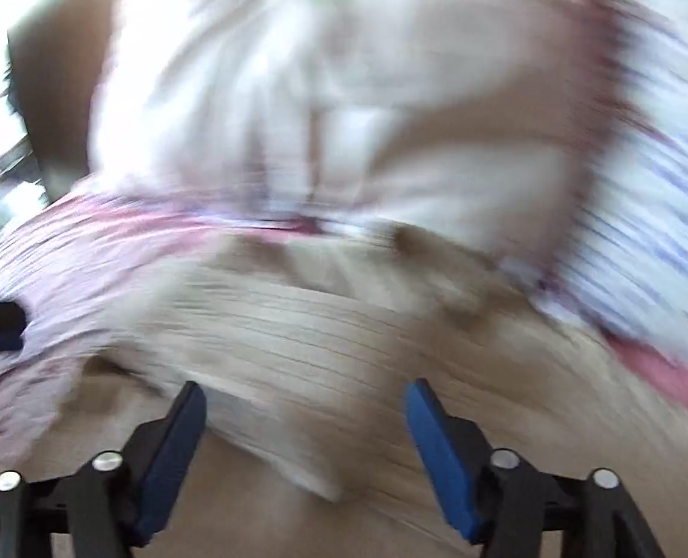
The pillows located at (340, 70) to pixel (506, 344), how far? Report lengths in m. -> 0.231
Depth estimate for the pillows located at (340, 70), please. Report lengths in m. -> 0.226
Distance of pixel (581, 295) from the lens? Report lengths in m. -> 0.252
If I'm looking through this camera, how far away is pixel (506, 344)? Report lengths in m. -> 0.258
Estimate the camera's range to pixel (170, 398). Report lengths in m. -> 0.210
